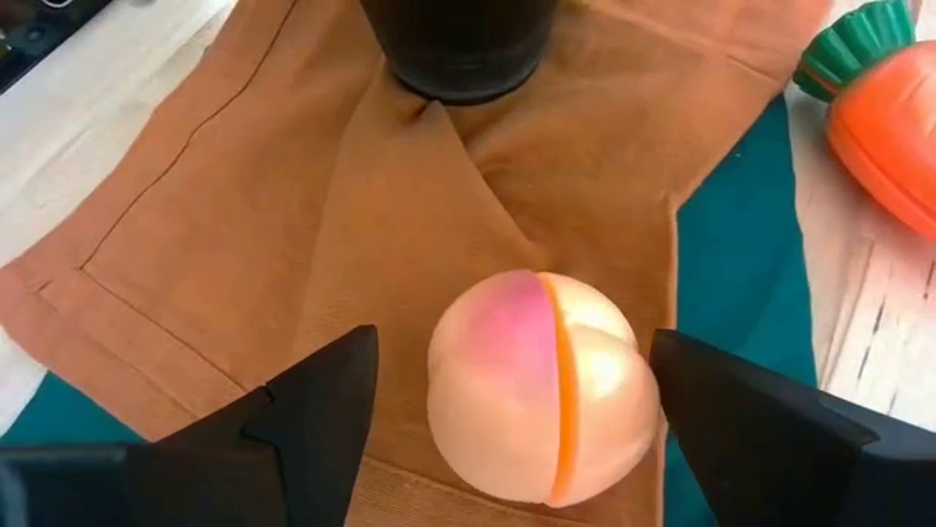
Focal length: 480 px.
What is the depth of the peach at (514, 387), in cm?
10.5
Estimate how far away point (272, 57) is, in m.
0.189
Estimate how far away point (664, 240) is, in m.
0.138
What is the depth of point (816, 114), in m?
0.170
